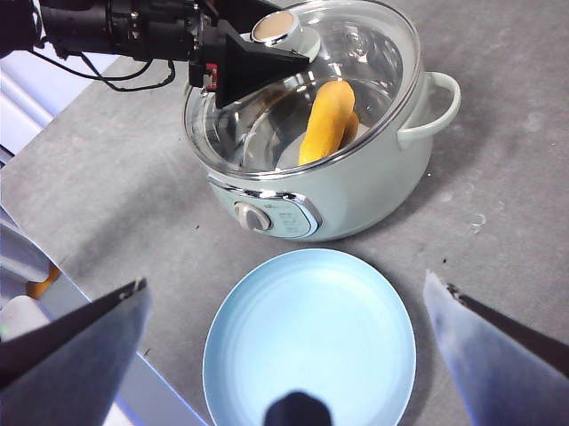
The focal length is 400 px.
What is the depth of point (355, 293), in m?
0.391
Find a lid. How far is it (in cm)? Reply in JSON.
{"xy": [247, 139], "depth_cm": 47.9}
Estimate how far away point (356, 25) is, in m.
0.424
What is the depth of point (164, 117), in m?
0.675
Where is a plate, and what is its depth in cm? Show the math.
Pixel: (315, 324)
Edges: (207, 337), (413, 337)
Size in pixels = 413 - 207 = 206 px
Physical size ≈ 19.9 cm
Depth = focal length · physical size / size in pixels = 400 · 19.9 / 206 = 38.6 cm
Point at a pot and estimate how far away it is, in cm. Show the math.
Pixel: (332, 197)
Edges: (225, 208), (419, 42)
Size in pixels = √((419 - 225)² + (208 - 42)²) = 255 px
Physical size ≈ 23.8 cm
Depth = focal length · physical size / size in pixels = 400 · 23.8 / 255 = 37.3 cm
